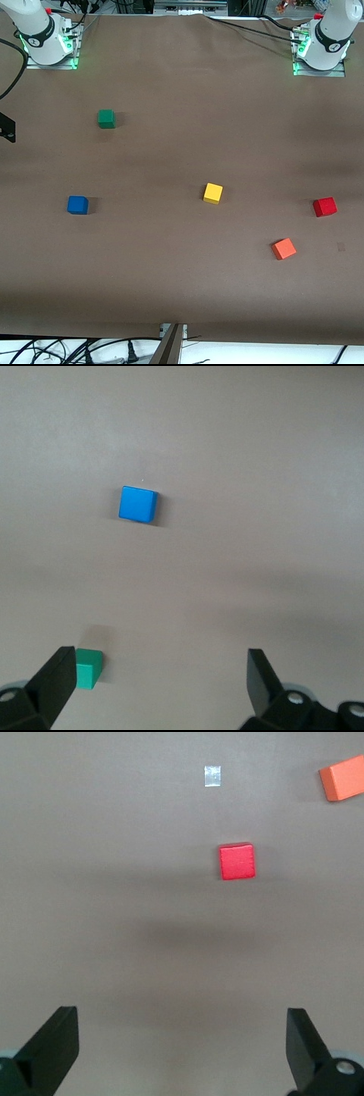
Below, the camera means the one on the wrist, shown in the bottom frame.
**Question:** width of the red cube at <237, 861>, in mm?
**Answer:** approx. 52 mm

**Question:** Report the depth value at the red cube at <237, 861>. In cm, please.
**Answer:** approx. 52.0 cm

